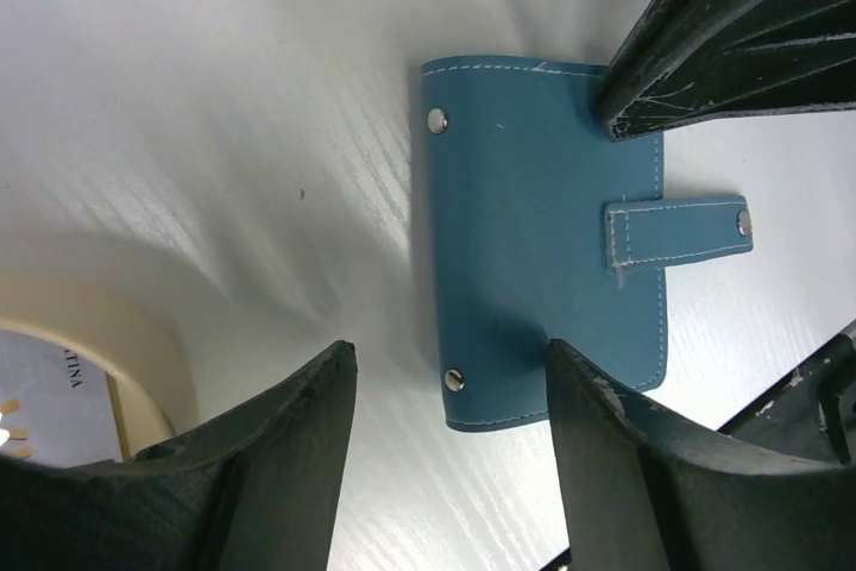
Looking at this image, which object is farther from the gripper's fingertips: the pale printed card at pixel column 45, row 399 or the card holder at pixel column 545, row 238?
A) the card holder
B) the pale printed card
B
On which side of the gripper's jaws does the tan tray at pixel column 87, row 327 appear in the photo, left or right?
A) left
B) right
A
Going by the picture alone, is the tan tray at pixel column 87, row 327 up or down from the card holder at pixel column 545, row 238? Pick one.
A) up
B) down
B
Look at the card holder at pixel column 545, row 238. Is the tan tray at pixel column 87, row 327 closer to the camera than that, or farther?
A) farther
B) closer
B
